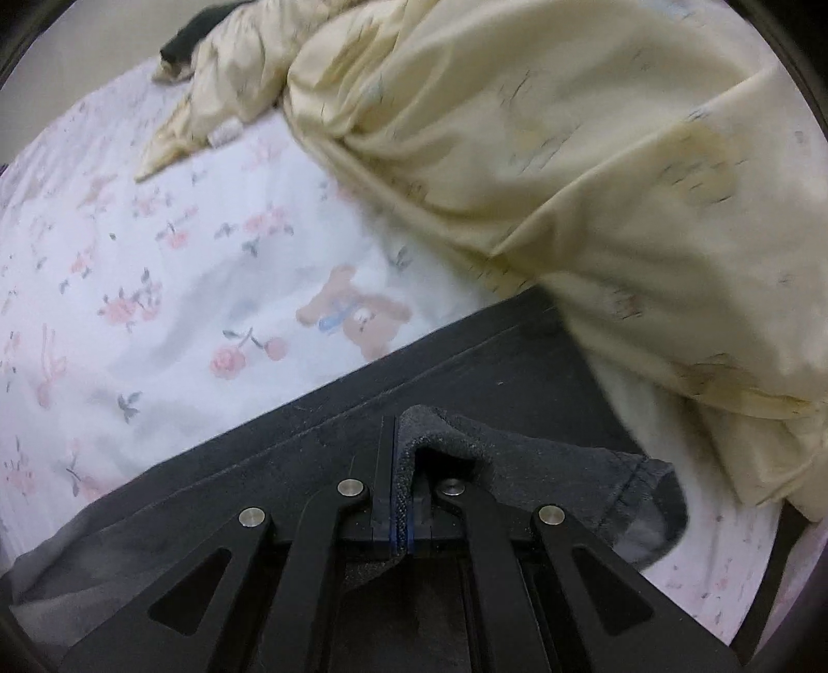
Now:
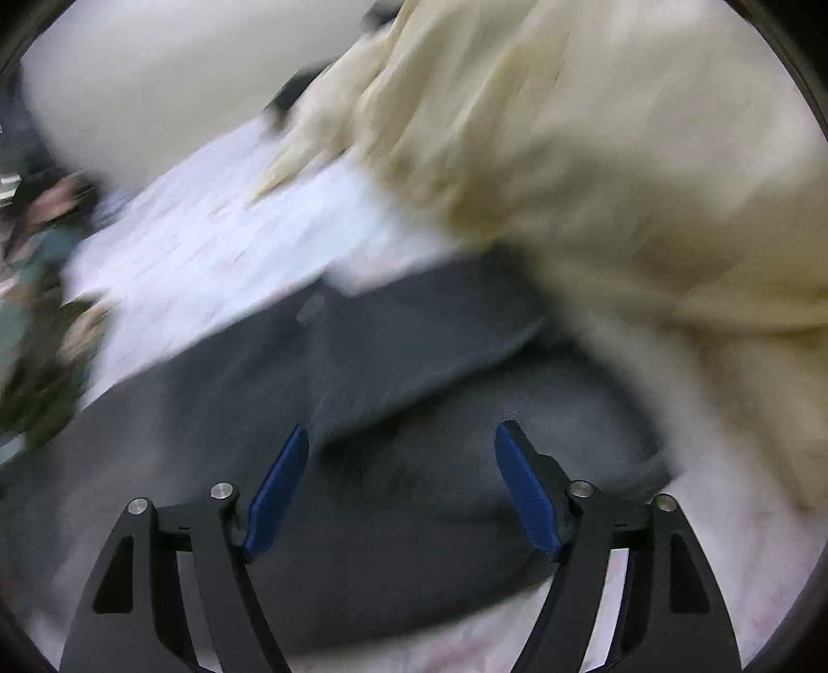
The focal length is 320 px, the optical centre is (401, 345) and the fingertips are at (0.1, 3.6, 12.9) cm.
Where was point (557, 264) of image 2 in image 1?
[574, 321]
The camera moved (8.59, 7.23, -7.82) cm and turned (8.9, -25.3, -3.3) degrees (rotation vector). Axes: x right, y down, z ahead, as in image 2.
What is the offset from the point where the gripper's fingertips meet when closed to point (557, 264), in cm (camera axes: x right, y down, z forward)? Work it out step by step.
In image 1: (574, 321)
Lens distortion: too large to triangulate
Depth ≈ 18.0 cm
Right of the camera ≈ 9.8 cm
Down from the camera ≈ -5.1 cm
From the fingertips = (right, down, depth) - fingertips = (9.8, -5.1, 18.0) - (0.1, 3.6, 12.9) = (9.7, -8.7, 5.1) cm
Is that point where the fingertips would close? no
